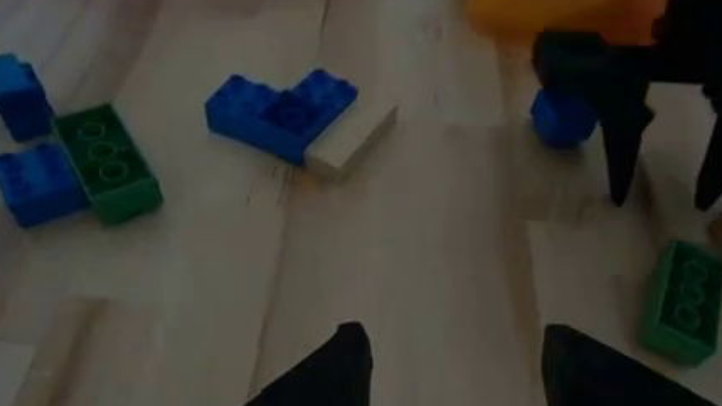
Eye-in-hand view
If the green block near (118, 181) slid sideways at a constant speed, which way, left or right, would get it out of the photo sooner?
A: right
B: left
B
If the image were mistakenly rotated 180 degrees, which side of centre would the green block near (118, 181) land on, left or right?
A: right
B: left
A
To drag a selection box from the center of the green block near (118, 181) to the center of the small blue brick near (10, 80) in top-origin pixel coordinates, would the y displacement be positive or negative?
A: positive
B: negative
B
